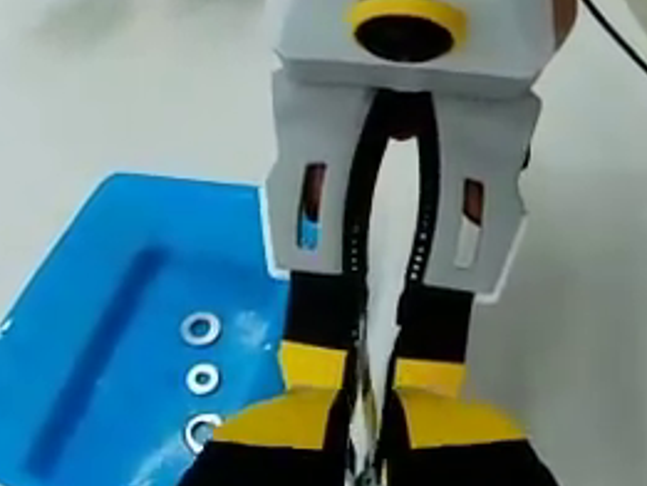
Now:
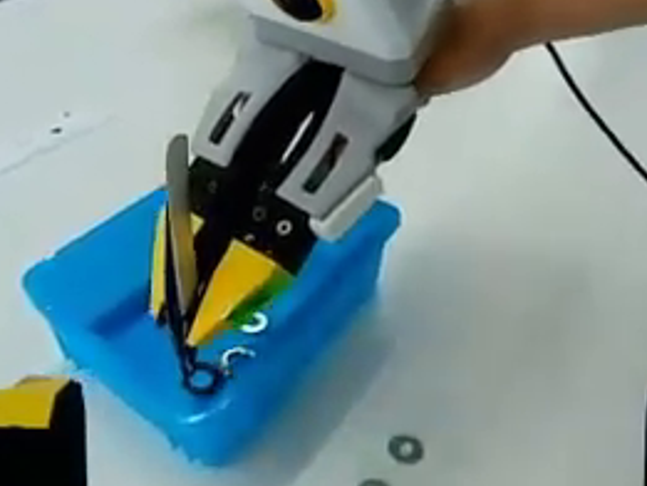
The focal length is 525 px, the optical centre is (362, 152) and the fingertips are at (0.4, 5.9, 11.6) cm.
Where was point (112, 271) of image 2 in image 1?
[25, 388]
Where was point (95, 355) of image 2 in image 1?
out of view
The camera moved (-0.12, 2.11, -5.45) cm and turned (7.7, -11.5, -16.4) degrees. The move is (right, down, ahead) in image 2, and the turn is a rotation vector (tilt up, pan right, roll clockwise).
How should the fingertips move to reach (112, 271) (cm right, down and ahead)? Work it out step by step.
In image 1: (25, 388)
Lens distortion: too large to triangulate
Depth by eye: about 25.0 cm
Right of the camera: about -13.2 cm
Down from the camera: about 6.3 cm
From the fingertips = (right, down, depth) - fingertips = (-13.2, 6.3, 25.0) - (0.4, 5.9, 11.6) = (-13.6, 0.4, 13.4) cm
Between the fingers? no
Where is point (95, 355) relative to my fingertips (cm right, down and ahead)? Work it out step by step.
In image 1: out of view, so can't triangulate
Depth by eye: about 17.6 cm
Right of the camera: about -10.5 cm
Down from the camera: about 8.0 cm
From the fingertips = (right, down, depth) - fingertips = (-10.5, 8.0, 17.6) - (0.4, 5.9, 11.6) = (-10.9, 2.1, 6.0) cm
Between the fingers? no
